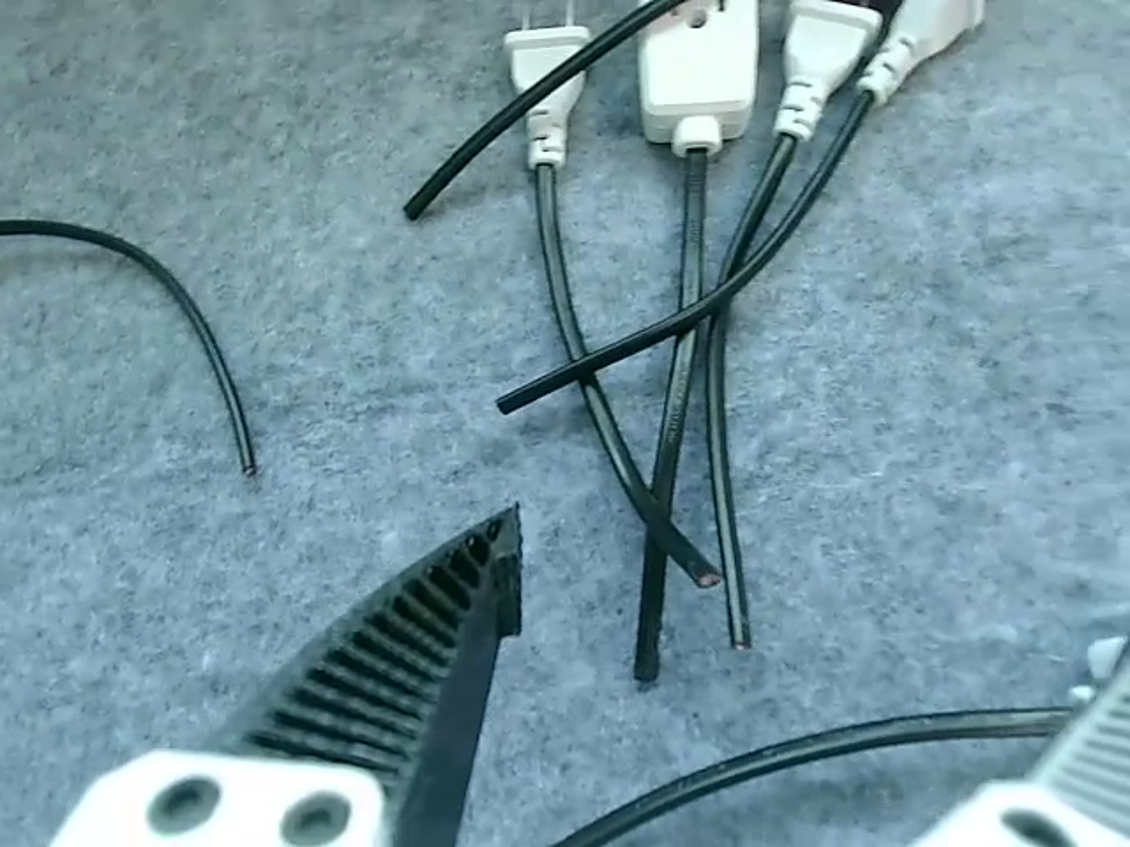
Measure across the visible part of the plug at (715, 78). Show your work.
Real span: about 2.9 cm
Endpoints: (640, 78), (756, 78)
Span in pixels = 756 - 640 = 116 px
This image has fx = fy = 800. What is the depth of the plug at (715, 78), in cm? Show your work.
Depth = focal length * real span / span in pixels = 800 * 2.9 / 116 = 20.0 cm
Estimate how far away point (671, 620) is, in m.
0.18
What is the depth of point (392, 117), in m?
0.23
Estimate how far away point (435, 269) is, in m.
0.21
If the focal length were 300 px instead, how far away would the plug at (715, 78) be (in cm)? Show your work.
Depth = focal length * real span / span in pixels = 300 * 2.9 / 116 = 7.5 cm
